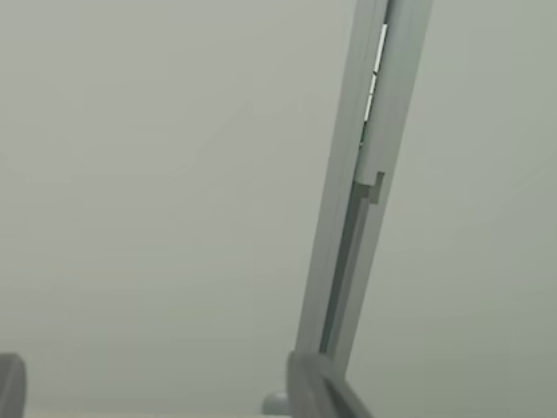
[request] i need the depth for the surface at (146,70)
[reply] 0.646 meters.
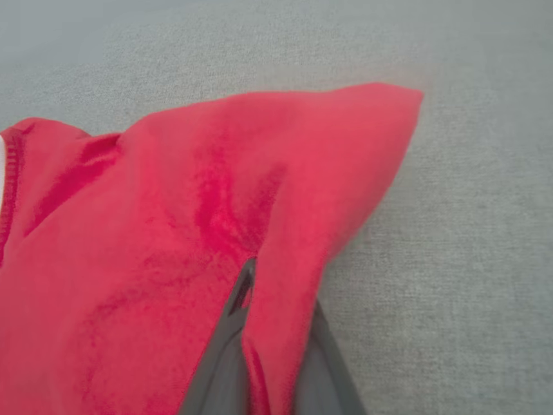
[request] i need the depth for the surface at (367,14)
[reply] 0.212 meters.
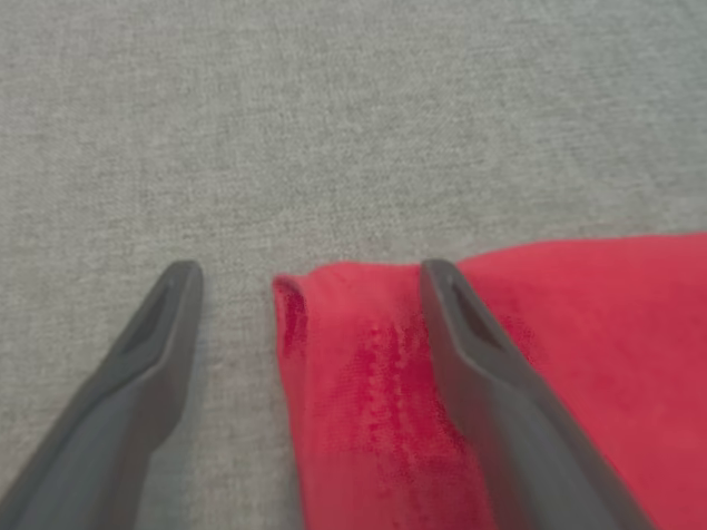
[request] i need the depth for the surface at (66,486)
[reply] 0.060 meters.
